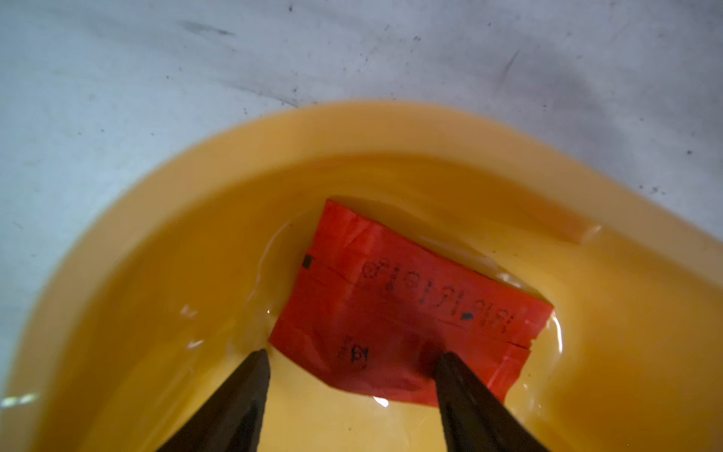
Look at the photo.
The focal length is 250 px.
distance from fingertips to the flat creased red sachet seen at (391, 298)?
3cm.
